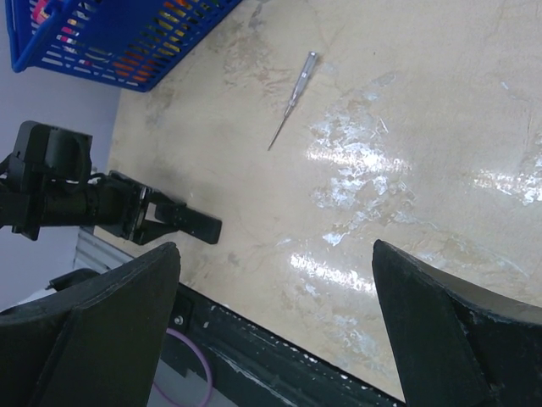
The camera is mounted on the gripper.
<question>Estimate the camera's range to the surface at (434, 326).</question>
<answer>0.090 m</answer>
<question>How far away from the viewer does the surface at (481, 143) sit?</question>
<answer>0.313 m</answer>
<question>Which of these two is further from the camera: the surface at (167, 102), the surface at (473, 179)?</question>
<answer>the surface at (167, 102)</answer>
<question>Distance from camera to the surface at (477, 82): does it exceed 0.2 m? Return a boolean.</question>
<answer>true</answer>
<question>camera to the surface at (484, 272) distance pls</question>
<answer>0.303 m</answer>
